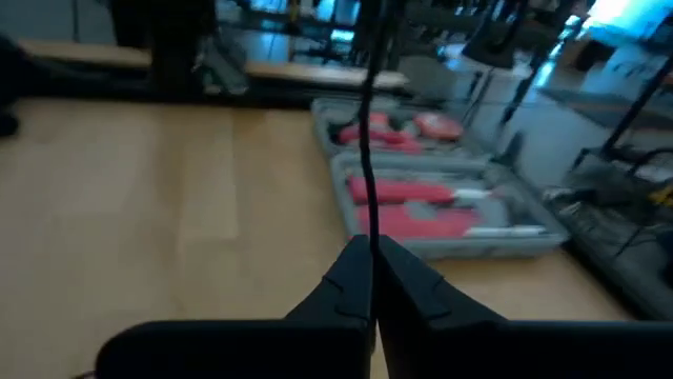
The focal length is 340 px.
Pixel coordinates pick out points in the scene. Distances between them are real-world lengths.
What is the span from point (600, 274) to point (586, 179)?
7.723 feet

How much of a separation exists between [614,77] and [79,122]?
15.752ft

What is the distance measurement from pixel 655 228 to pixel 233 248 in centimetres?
234.6

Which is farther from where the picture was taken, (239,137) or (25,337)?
(239,137)

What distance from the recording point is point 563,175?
2.196 meters

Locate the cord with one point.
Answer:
[372, 216]

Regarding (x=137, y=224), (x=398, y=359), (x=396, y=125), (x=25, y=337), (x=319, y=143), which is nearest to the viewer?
(x=398, y=359)

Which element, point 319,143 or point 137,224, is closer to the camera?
point 137,224

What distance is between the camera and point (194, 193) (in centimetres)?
29.7

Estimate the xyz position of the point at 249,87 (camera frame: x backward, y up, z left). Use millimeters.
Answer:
(-445, 134, 117)

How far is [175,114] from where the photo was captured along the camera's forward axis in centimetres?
39.5

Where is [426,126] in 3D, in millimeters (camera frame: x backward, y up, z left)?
(-435, 81, -111)

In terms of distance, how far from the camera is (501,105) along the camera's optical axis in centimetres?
300.9

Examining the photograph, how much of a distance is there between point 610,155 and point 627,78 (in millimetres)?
2092

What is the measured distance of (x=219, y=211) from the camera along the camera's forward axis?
28.6cm

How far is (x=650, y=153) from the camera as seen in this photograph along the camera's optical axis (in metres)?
2.039

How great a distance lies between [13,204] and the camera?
0.824ft

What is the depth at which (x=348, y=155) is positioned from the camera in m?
0.344
